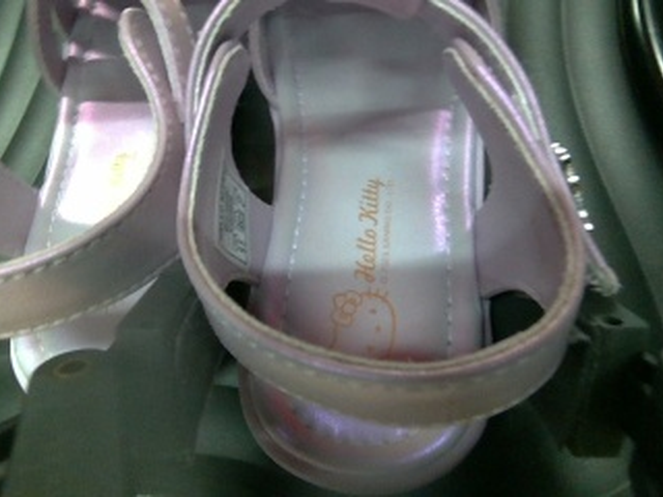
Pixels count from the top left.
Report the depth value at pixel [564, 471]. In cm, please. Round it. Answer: approx. 9 cm
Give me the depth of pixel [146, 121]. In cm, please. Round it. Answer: approx. 14 cm
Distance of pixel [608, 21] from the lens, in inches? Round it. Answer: approx. 6 in
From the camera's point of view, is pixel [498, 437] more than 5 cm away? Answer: yes
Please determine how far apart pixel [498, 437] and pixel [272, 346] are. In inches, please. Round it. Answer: approx. 2 in
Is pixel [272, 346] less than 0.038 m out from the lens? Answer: no
